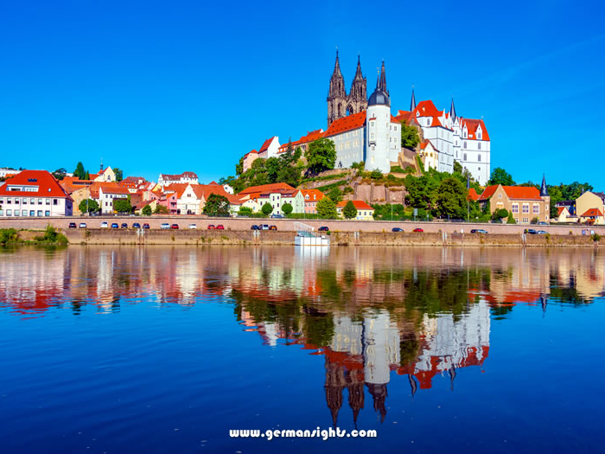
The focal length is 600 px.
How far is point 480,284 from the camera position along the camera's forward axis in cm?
3473

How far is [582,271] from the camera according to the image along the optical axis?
46812mm

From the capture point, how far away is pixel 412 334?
1862 cm

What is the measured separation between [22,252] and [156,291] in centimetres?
3507

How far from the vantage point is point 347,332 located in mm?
18748

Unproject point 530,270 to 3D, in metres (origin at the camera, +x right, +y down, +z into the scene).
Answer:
(17.95, 3.41, 47.25)

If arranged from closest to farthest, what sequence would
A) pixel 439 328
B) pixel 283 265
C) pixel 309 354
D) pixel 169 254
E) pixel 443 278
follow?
pixel 309 354
pixel 439 328
pixel 443 278
pixel 283 265
pixel 169 254

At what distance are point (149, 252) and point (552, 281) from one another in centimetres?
4312

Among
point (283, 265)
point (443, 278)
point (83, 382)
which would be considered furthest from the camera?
point (283, 265)

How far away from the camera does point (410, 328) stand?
64.4ft

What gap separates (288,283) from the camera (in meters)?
33.8

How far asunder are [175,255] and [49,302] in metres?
34.3

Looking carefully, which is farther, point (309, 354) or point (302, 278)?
point (302, 278)

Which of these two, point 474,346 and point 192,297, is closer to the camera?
point 474,346

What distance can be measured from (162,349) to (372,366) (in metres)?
5.75

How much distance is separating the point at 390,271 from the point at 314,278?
8849mm

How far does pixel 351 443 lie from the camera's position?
10.0m

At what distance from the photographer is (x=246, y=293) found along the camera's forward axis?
2871 cm

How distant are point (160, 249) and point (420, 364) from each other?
201 feet

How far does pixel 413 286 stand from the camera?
33.0 meters

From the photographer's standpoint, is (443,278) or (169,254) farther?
(169,254)

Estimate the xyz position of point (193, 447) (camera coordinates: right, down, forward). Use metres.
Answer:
(-1.75, 3.52, 9.58)

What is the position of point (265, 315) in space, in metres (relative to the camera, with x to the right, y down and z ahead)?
(-1.36, 3.27, 22.27)
